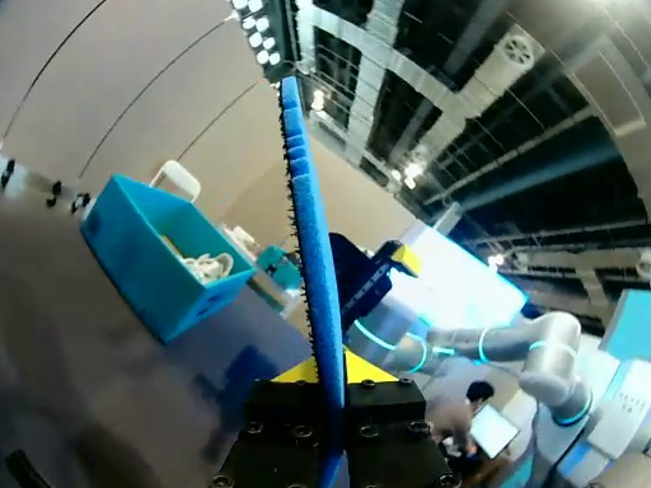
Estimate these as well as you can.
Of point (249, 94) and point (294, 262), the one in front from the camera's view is point (294, 262).
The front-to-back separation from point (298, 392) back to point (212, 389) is one foot.
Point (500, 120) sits twelve feet from the camera.
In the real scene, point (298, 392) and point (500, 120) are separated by seventeen feet, point to point.
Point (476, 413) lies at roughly seven feet from the camera.
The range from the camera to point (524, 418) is six feet.
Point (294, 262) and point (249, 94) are five feet apart.
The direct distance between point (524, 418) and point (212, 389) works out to ten feet.
